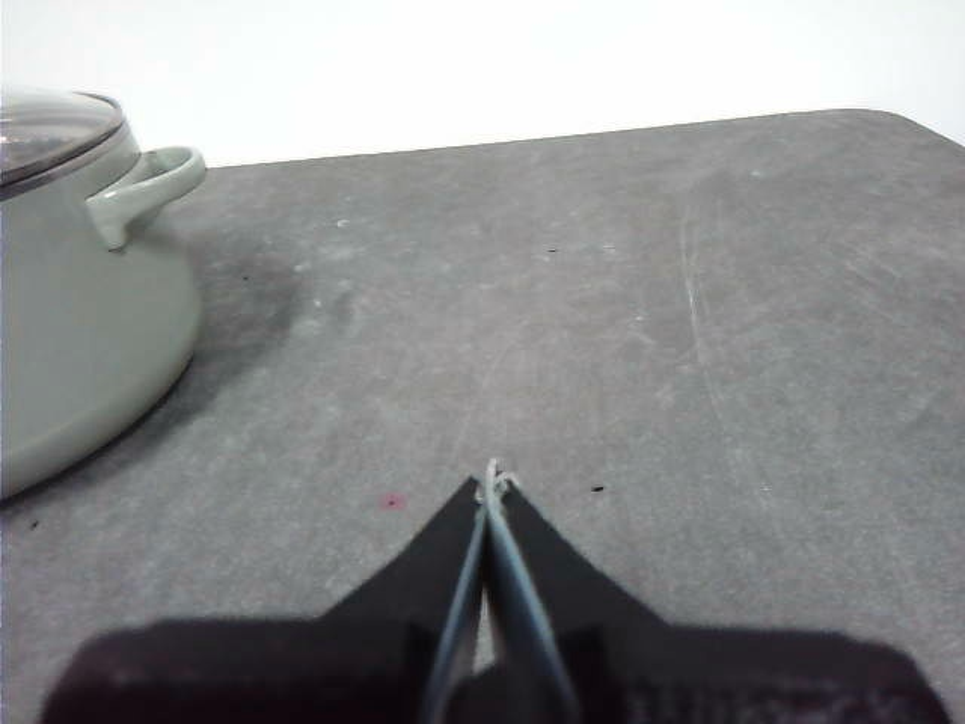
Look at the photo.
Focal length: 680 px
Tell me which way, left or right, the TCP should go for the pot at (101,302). left
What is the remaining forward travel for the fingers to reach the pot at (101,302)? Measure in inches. 6.8
